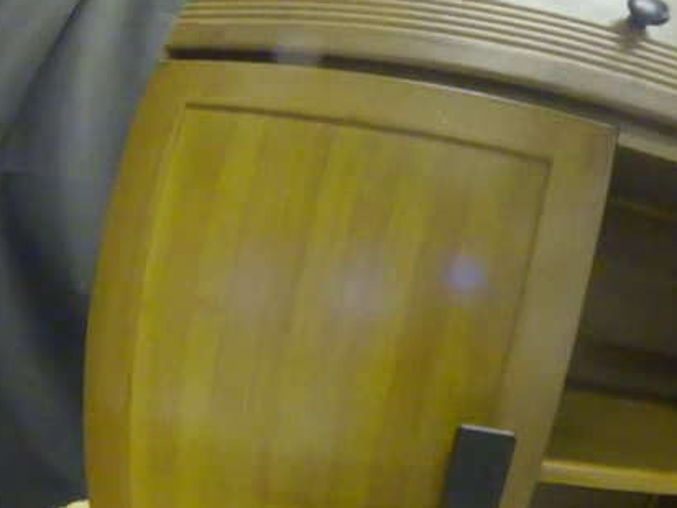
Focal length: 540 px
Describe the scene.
A piece of wooden furniture with a panelled door fills most of the view, with an open shelved space to its right. A ridged wooden edge and a dark round knob are above the door. Dark grey fabric hangs on the left.

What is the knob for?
It is normally gripped to pull something open, such as a drawer.

depth of the cabinet at (464, 304)
Report lengths in cm. Leave out the unit.
28.0

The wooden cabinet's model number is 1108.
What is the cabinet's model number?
The cabinet's model number is 1108.

Work out how far the point at (222, 388) is from the camera's viewpoint. Report lengths in cm. Leave out the unit.
31.2

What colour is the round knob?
The round knob is black.

Please give distance of the point at (382, 155) from the cabinet at (464, 304). Report lengths in cm. Leave out the unit.
10.6

